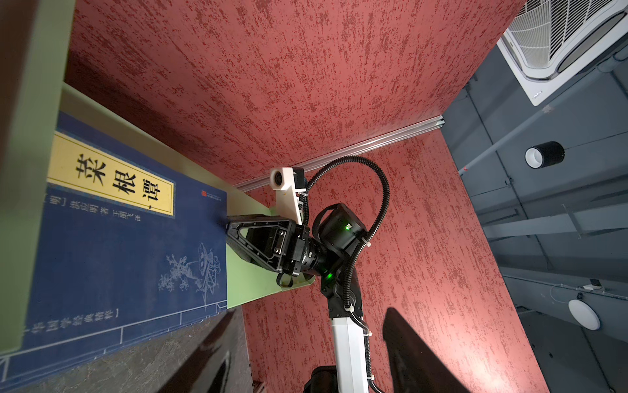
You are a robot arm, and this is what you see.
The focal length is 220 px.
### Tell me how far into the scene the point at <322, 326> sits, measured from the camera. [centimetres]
83.9 centimetres

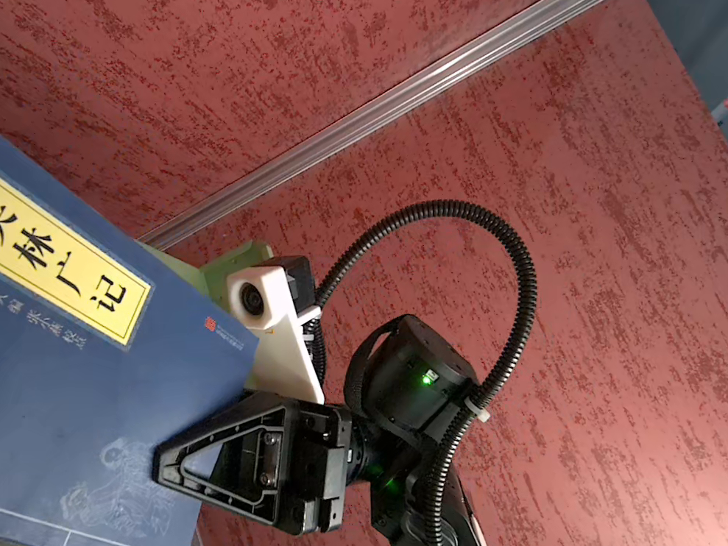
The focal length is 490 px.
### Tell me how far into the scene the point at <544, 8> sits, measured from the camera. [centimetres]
85.0 centimetres

